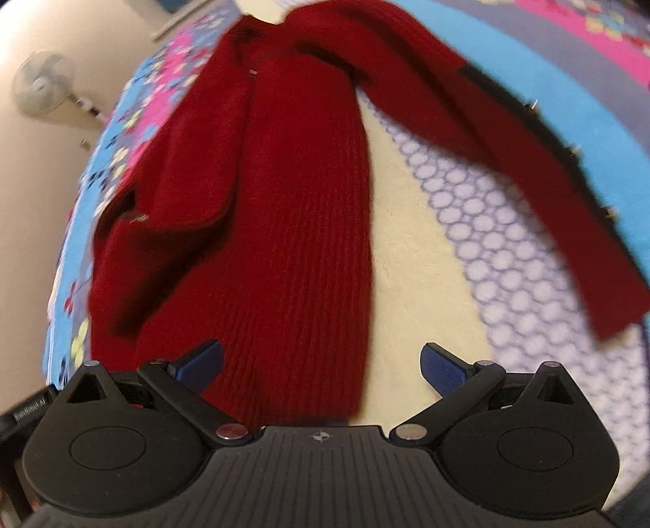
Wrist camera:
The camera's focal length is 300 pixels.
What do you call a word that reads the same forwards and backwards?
A palindrome

Can you tell me whether the surface at (343,380) or the surface at (330,226) is closer to the camera? Format: JSON
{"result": "surface at (343,380)"}

What distance separates the surface at (576,297) from the camera? (Unit: inches) Format: JSON
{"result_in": 5.5}

Tell me the distance from the camera to the surface at (421,154). (Unit: inches) Format: JSON
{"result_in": 8.5}

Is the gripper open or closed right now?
The gripper is open.

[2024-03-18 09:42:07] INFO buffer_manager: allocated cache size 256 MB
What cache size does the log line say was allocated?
The log line says 256 MB was allocated.

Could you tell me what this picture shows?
A dark red ribbed knit garment lies on colourful patterned fabric, with a black gripper with blue-padded fingers in front and a fan in the background.

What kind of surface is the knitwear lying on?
Colourful patterned fabric

Which object lies further away from the lens, the cardigan located at (276,211) or the point located at (508,263)? Format: JSON
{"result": "cardigan"}

